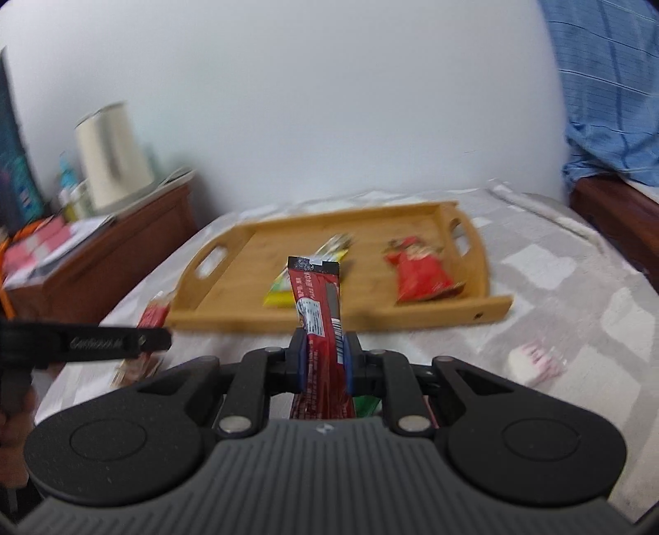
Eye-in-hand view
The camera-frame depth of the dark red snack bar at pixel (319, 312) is 13.3 centimeters.
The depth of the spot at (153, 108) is 70.5 centimeters.
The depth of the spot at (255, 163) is 74.1 centimeters.
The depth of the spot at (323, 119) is 64.6 centimeters.
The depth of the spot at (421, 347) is 24.8 centimeters.
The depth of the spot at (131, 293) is 48.5 centimeters.
